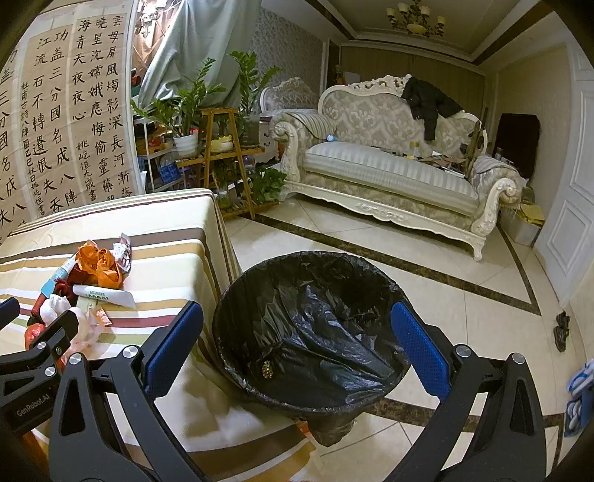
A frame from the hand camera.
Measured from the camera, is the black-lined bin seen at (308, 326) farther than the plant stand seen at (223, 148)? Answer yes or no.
no
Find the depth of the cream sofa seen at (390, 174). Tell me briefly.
The estimated depth of the cream sofa seen at (390, 174) from the camera is 1.33m.
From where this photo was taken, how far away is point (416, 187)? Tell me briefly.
The camera sees point (416, 187) at a depth of 1.27m.
